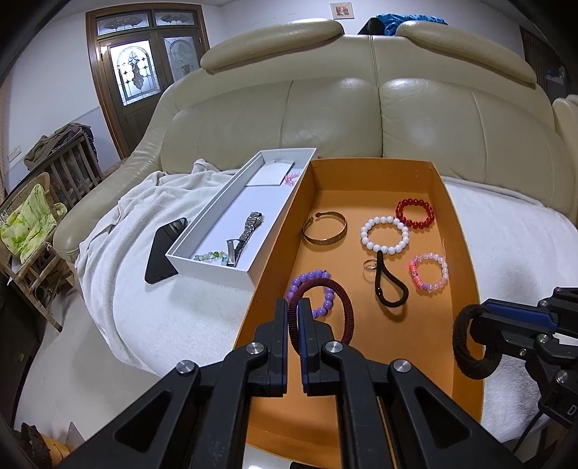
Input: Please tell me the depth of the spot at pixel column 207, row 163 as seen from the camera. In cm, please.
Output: 54.5 centimetres.
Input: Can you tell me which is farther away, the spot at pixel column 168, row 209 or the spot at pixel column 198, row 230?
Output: The spot at pixel column 168, row 209.
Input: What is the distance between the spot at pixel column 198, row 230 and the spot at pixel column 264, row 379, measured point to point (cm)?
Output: 29.9 centimetres.
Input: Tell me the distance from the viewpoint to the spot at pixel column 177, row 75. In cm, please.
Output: 226.1 centimetres.
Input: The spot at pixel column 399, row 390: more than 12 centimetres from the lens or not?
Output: No.
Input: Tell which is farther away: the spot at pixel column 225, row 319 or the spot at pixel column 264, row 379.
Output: The spot at pixel column 225, row 319.
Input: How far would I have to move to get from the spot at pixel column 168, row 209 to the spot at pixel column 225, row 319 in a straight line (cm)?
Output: 31.8 centimetres.
